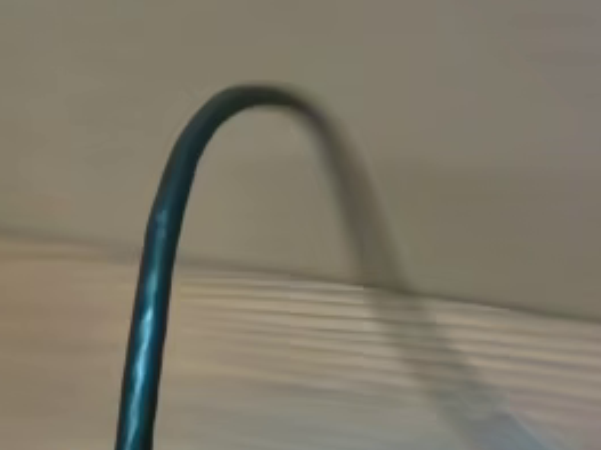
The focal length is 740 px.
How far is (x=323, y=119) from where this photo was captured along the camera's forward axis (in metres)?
0.386

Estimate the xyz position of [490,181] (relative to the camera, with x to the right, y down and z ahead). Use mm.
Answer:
(90, -21, 396)

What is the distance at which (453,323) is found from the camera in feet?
1.473

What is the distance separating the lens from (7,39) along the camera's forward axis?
38.5 cm

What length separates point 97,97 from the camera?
0.403 metres

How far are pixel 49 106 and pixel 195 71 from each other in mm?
98

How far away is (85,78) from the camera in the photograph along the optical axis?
1.297 ft

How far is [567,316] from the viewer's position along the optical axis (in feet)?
1.486

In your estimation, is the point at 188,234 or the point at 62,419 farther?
the point at 188,234

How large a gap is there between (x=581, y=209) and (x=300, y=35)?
0.531ft

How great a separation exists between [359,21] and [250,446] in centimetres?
21.8

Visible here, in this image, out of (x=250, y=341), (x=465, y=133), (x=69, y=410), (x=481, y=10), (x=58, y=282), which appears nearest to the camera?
(x=481, y=10)

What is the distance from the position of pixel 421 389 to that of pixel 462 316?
0.182 feet

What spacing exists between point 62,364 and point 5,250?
11.1 cm

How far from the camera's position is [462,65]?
0.351 metres

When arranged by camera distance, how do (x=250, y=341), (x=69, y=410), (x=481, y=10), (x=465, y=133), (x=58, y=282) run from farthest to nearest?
1. (x=58, y=282)
2. (x=250, y=341)
3. (x=69, y=410)
4. (x=465, y=133)
5. (x=481, y=10)

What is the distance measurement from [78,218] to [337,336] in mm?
184

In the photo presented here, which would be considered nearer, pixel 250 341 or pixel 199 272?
pixel 250 341

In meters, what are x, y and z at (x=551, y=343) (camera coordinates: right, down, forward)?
(0.132, 0.065, 0.441)

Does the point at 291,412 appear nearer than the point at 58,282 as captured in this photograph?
Yes

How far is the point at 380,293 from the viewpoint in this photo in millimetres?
462

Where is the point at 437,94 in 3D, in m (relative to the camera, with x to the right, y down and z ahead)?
(0.060, -0.060, 0.365)

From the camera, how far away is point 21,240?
1.615 ft
